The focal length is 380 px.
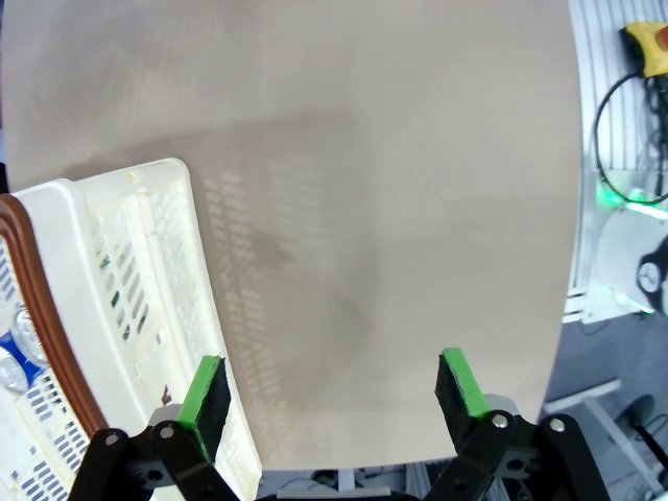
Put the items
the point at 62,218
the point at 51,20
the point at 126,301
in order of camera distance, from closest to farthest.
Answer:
the point at 62,218 → the point at 126,301 → the point at 51,20

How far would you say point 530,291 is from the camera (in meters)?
0.346

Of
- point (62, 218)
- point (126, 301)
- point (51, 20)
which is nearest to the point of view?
point (62, 218)

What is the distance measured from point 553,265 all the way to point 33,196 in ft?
1.353

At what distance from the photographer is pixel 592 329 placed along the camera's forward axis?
4.683 ft

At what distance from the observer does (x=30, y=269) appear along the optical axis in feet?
0.388

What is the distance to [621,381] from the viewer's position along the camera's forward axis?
5.073ft

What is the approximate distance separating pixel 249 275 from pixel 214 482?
0.269 meters

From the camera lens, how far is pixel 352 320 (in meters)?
0.352

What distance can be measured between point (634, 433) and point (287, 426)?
2443 mm

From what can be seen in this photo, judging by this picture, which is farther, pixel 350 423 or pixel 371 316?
pixel 350 423

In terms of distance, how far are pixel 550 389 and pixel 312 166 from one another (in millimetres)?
1764

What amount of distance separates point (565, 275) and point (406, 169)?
0.203m

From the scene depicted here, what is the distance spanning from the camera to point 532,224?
32.4 cm

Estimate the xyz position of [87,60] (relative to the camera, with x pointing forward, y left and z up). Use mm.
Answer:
(269, 231, 186)

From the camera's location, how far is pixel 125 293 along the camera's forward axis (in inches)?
7.85

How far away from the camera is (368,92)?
28.8 cm

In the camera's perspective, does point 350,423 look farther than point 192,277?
Yes

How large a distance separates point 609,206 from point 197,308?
55.1 cm

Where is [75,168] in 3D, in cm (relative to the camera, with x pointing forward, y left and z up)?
(30.2, 24.9, 8.6)

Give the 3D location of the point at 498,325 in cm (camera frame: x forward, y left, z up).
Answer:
(35.7, -16.9, -6.9)

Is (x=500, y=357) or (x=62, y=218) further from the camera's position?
(x=500, y=357)

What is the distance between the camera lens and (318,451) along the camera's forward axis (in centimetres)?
40.9
